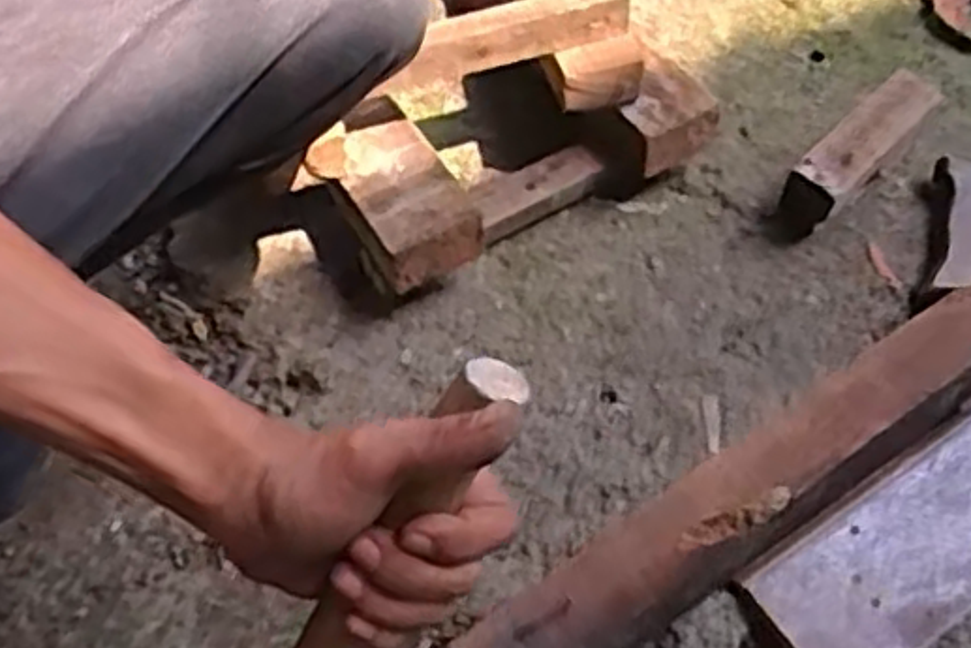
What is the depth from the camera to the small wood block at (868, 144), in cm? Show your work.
Edge pixels: (924, 79), (782, 222)
Real size across the view ≈ 13.1 cm
Size in pixels = √((924 - 782)² + (222 - 79)²) = 202 px
Focal length ≈ 1080 px
Distance from the camera = focal length × real size / size in pixels = 1080 × 13.1 / 202 = 70.0 cm
